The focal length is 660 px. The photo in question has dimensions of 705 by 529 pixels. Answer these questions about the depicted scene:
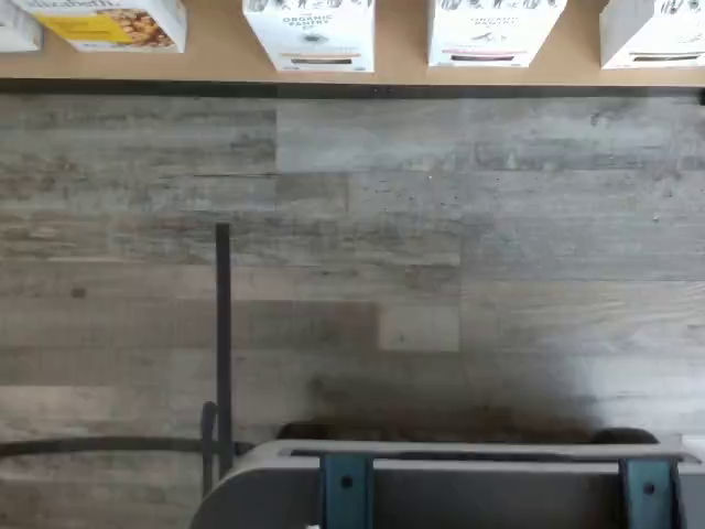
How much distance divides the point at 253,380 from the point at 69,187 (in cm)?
36.0

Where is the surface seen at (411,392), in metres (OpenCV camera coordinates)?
(0.065, 0.152, 0.870)

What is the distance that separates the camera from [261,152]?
2.913 feet

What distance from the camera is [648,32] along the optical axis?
2.179 feet

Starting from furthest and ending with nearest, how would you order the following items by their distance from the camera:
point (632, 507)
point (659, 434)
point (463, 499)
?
point (659, 434), point (463, 499), point (632, 507)

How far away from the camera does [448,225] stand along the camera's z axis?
0.870m

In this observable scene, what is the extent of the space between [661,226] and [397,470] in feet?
1.711

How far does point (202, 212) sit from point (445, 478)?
0.514 meters

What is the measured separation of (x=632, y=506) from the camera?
50.6cm

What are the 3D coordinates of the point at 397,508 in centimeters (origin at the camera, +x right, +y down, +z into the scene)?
(2.9, 18.9, 54.3)

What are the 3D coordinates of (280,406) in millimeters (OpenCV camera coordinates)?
(-108, 172, 881)

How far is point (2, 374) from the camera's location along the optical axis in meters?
0.903

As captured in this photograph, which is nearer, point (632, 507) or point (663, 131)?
point (632, 507)

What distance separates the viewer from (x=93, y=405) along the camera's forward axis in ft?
2.935

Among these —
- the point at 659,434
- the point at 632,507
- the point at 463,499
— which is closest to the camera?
the point at 632,507

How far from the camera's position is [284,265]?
34.80 inches

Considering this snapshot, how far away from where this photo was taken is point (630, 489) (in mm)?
508

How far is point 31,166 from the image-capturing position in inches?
35.66

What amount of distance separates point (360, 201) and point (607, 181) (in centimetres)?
31.9

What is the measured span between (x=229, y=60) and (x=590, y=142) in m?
0.469

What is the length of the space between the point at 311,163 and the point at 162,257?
0.774 ft

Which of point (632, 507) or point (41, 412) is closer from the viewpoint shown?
point (632, 507)

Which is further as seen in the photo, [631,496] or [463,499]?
[463,499]
